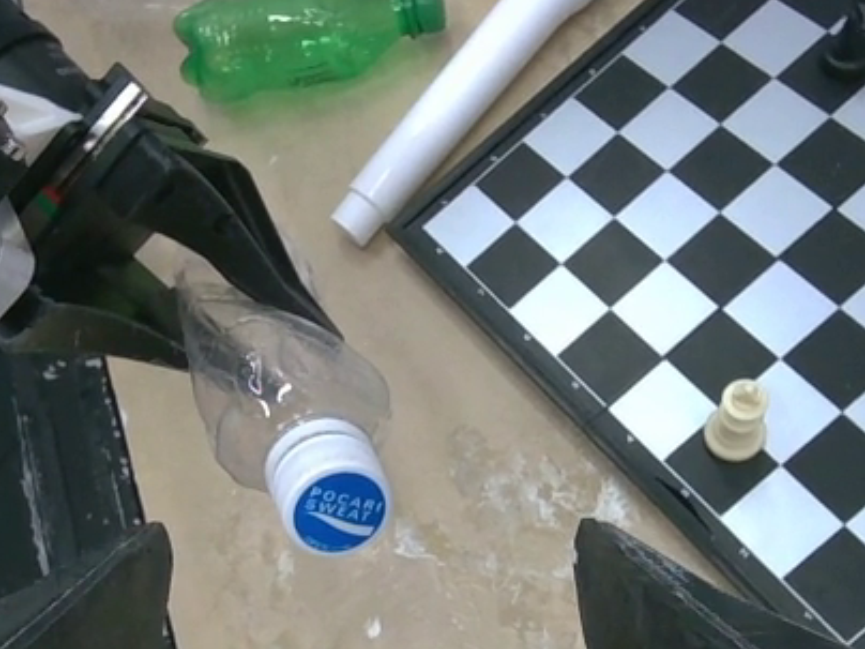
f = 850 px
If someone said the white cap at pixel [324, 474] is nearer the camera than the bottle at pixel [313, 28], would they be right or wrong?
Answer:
right
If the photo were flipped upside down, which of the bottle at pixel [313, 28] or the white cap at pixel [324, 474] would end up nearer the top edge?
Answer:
the white cap
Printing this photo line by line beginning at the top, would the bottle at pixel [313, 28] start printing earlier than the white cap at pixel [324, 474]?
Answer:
yes
